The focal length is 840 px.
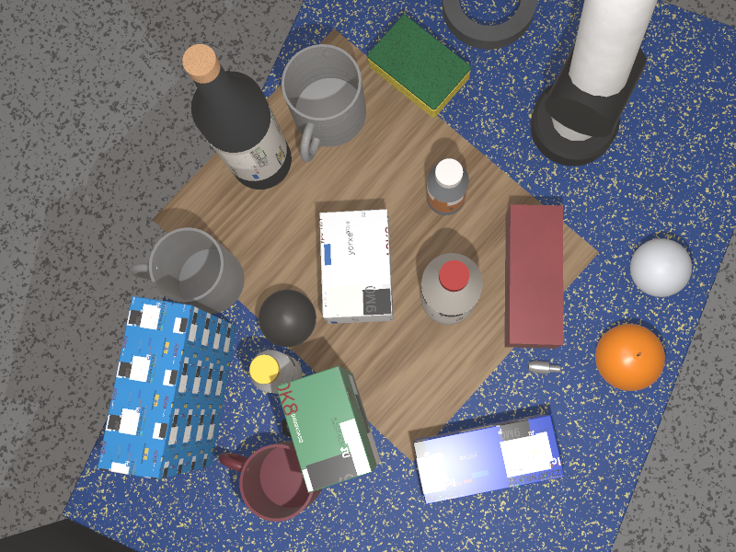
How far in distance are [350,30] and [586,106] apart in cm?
35.0

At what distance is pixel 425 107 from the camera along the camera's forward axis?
1.022 m

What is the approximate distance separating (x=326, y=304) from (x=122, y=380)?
0.245m

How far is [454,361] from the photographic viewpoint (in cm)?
99.0

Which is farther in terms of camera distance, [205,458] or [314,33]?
[314,33]

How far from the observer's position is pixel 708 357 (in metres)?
1.709

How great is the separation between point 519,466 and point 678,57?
0.541m

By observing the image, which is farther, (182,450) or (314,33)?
(314,33)

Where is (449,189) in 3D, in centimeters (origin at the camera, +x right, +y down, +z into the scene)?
(9.0, -9.5, 93.1)

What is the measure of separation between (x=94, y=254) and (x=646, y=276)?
1.259m

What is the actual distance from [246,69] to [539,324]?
3.787 ft

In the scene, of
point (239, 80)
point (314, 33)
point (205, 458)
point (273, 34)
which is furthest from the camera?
point (273, 34)

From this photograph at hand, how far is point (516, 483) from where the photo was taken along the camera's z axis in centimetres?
87.2

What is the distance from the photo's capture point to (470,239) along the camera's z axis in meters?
1.012

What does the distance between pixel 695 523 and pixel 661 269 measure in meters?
0.939

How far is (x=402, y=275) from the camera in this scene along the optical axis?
1010mm

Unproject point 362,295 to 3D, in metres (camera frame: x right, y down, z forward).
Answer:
(-0.007, 0.022, 0.944)

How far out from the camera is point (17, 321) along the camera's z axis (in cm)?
180.4

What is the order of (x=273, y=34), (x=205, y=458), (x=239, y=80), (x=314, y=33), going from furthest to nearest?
(x=273, y=34)
(x=314, y=33)
(x=205, y=458)
(x=239, y=80)

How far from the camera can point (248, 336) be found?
1.009m

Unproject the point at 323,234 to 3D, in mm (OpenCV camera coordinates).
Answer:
(-51, -48, 958)

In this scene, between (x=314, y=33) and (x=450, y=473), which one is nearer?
(x=450, y=473)

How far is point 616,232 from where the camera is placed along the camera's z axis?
1004mm
